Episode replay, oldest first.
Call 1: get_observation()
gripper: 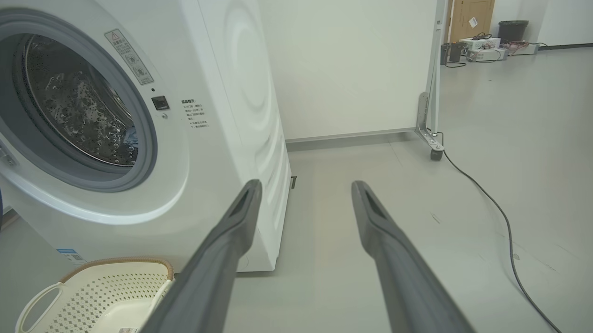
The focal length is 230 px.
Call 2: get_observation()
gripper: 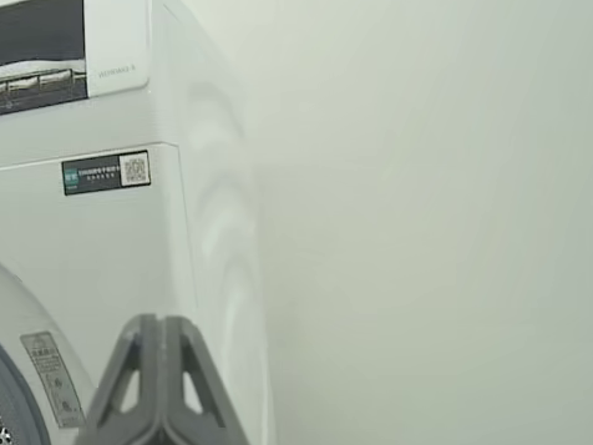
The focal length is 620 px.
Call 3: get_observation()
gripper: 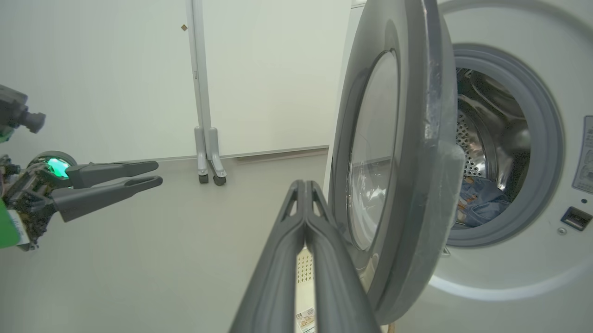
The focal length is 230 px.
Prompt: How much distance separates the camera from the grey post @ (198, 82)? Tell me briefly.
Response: 1154 mm from the camera.

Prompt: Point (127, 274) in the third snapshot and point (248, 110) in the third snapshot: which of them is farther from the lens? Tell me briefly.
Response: Point (248, 110) in the third snapshot sits farther back.

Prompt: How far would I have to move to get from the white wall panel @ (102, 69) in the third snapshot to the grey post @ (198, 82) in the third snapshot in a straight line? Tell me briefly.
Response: Around 415 mm, point to point.

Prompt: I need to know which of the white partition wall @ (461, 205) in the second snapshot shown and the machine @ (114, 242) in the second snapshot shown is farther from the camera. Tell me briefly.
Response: I think the white partition wall.

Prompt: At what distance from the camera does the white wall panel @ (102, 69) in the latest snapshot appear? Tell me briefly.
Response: I'd estimate 1026 mm.

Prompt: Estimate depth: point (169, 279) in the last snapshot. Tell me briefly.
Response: It's roughly 697 mm from the lens.

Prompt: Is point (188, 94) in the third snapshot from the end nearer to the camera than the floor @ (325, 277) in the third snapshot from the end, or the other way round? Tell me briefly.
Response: point (188, 94) in the third snapshot from the end

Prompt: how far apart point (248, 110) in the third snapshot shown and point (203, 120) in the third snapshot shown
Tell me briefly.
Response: Around 240 mm.

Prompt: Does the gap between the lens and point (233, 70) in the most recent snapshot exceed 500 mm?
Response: Yes.

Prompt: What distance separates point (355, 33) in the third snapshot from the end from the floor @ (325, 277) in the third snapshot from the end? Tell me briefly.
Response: approx 803 mm

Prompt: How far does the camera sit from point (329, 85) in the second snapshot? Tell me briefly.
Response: 1018 mm, roughly.

